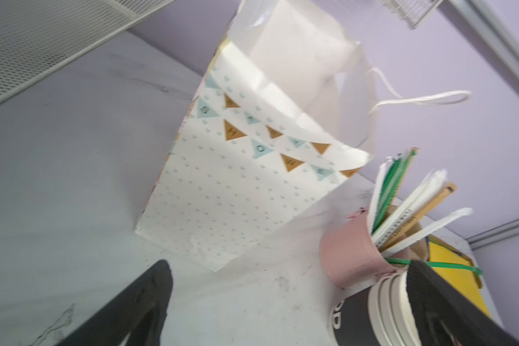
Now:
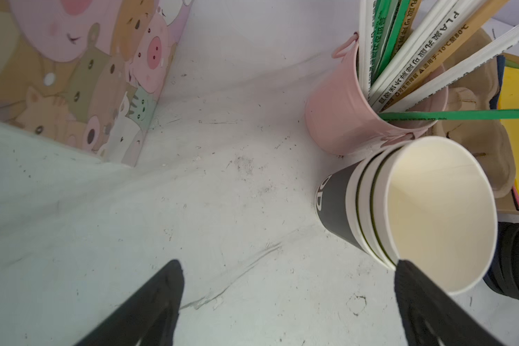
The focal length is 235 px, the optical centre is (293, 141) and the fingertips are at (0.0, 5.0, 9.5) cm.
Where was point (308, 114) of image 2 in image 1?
[323, 252]
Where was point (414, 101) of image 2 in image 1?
[392, 252]
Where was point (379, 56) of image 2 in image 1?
[372, 222]
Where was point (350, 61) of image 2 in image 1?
[361, 222]
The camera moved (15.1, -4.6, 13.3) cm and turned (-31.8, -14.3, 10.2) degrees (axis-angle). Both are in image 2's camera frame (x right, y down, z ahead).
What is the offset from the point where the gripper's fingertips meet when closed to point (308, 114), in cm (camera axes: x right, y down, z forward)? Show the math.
Same point in image 1: (323, 252)
Lens distortion: small
Without the rotation = (323, 252) rotated by (31.8, 14.3, -10.2) degrees = (389, 105)
Disparity in x = 389 - 308 = 81 px
Pixels from centre = 389 - 293 = 96 px
Depth = (focal length * move right - pixels from centre * move ahead) / disparity = (235 * 15.1 - 96 * 13.3) / 81 = (3548.5 - 1276.8) / 81 = 2271.7 / 81 = 28.0 cm
Right of the camera ~ 1.9 cm
Down from the camera ~ -2.9 cm
Offset = (right, down, depth) - fingertips = (1.9, -2.9, 28.0) - (0.0, 5.0, 9.5) = (1.9, -7.9, 18.5) cm
Between the fingers? no
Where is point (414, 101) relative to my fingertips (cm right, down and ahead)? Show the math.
Same point in image 1: (392, 252)
Lens distortion: small
Without the rotation = (392, 252) rotated by (31.8, 14.3, -10.2) degrees = (468, 94)
Disparity in x = 468 - 414 = 54 px
Pixels from centre = 468 - 293 = 175 px
Depth = (focal length * move right - pixels from centre * move ahead) / disparity = (235 * 15.1 - 175 * 13.3) / 54 = (3548.5 - 2327.5) / 54 = 1221 / 54 = 22.6 cm
Right of the camera ~ 11.7 cm
Down from the camera ~ -3.6 cm
Offset = (right, down, depth) - fingertips = (11.7, -3.6, 22.6) - (0.0, 5.0, 9.5) = (11.7, -8.6, 13.1) cm
Between the fingers? no
